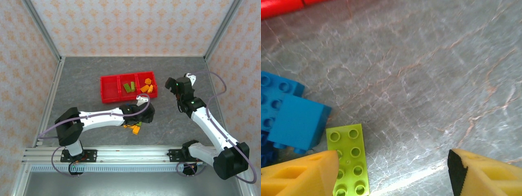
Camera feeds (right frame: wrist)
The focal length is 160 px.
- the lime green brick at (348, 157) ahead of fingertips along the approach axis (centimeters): 3
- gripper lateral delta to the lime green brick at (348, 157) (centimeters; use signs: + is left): 4
